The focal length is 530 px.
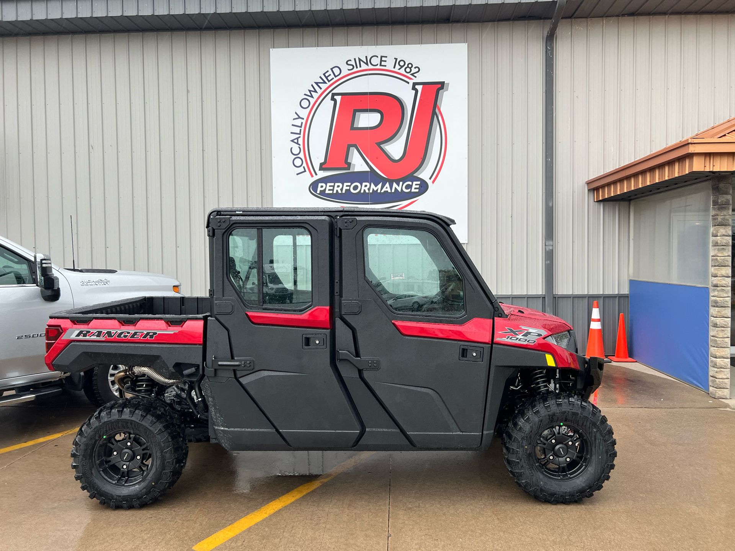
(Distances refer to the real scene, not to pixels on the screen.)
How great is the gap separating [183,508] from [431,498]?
1.81 m

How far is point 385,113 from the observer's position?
8648 mm

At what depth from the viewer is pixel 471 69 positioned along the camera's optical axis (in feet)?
28.3

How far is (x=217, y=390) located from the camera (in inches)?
145

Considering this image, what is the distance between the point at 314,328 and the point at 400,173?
5506 mm

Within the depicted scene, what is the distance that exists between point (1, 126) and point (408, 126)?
697 centimetres

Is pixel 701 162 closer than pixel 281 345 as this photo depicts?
No

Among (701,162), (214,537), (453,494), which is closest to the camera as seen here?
(214,537)

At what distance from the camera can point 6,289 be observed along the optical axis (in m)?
5.27

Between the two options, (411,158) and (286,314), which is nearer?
(286,314)

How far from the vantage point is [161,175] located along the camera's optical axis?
8914mm

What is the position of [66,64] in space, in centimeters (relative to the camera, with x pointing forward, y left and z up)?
(892, 511, 359)

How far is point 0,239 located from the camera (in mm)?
5438

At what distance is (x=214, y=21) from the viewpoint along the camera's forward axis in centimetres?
852

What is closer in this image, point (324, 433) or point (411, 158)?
point (324, 433)

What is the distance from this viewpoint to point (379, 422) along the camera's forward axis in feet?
12.1

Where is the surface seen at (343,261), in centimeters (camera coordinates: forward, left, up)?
(365, 17, 9)

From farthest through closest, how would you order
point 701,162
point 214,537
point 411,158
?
1. point 411,158
2. point 701,162
3. point 214,537

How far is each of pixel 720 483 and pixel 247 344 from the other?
150 inches

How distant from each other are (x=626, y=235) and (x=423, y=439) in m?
6.59

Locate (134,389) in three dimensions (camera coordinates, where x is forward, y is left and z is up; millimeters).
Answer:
(4453, 1972, -966)

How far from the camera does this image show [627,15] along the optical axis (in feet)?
28.0

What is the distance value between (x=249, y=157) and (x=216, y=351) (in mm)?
5835
